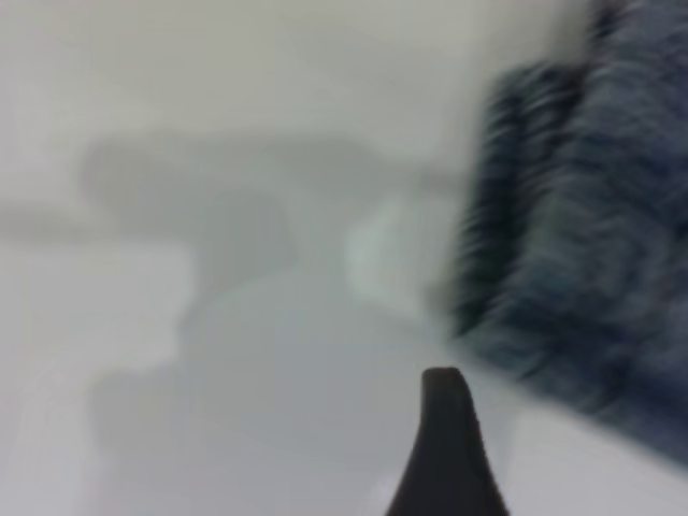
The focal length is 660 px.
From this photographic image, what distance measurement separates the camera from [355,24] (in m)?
0.185

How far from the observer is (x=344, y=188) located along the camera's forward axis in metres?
0.182

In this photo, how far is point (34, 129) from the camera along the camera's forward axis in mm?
164

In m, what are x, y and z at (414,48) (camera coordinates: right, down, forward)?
(0.018, -0.062, 0.189)

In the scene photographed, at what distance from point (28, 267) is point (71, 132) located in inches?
1.38

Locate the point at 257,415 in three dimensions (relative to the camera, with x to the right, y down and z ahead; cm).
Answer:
(-2.5, 4.0, 17.5)

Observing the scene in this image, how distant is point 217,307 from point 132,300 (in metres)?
0.021

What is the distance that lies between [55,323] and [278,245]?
59 millimetres

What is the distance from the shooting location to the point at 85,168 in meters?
0.167

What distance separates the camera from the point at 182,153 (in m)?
0.172

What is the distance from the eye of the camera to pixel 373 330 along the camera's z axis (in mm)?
184

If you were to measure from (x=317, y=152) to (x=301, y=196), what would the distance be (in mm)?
13

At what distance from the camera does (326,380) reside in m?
0.180

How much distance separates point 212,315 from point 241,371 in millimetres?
17

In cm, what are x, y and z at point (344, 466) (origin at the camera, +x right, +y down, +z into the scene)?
(-0.2, 5.5, 18.1)

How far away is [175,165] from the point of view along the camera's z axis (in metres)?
0.172

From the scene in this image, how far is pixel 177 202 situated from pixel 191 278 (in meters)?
0.020

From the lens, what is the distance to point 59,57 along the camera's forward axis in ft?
0.546
